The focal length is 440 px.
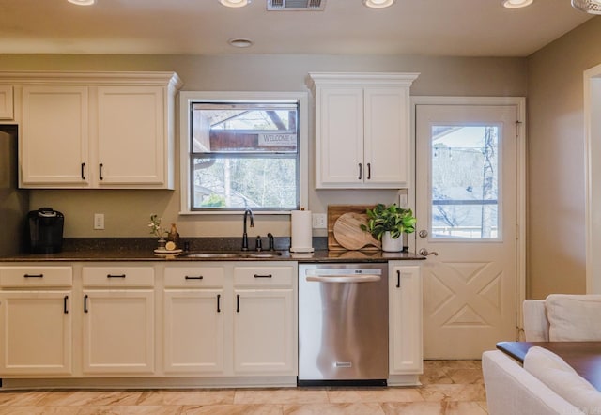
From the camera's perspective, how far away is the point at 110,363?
293cm

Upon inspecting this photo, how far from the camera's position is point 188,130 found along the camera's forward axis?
11.4ft

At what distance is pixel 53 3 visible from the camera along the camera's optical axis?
2.59 m

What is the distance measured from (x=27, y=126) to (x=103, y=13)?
1040 millimetres

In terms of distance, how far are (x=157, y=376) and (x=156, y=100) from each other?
192 cm

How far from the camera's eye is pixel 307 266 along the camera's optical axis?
9.64ft

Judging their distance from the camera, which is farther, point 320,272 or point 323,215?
point 323,215

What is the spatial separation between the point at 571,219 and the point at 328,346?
1.86m

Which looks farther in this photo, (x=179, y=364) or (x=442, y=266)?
(x=442, y=266)

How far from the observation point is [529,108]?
139 inches

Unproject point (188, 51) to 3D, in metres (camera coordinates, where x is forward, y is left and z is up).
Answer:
(3.40, 0.86, 1.20)

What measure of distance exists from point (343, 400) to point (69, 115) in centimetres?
273

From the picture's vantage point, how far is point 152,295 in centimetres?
292

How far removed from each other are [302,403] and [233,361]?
53cm

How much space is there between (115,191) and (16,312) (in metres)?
1.06

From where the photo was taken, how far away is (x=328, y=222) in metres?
3.49

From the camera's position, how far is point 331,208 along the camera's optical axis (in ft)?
11.5

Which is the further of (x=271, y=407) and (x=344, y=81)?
(x=344, y=81)

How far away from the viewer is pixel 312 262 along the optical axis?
293cm

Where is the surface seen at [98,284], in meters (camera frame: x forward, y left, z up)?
(2.91, 1.33, -0.50)

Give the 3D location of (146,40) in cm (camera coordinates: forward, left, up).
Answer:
(320, 111, 120)
